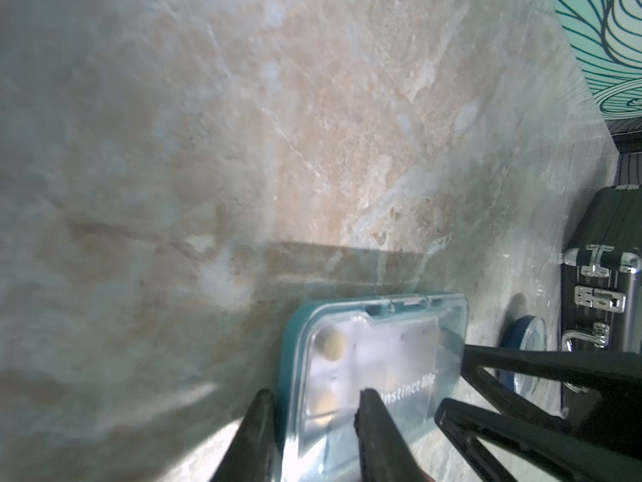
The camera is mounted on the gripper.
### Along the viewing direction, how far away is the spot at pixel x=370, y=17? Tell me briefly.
Estimated at 111 mm.

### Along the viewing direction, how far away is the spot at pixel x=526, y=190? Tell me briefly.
Estimated at 233 mm.

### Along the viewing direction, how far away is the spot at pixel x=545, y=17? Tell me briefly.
Estimated at 226 mm.

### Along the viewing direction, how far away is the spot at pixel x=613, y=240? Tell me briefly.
Estimated at 331 mm.

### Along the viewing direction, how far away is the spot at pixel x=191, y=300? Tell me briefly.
Estimated at 80 mm.

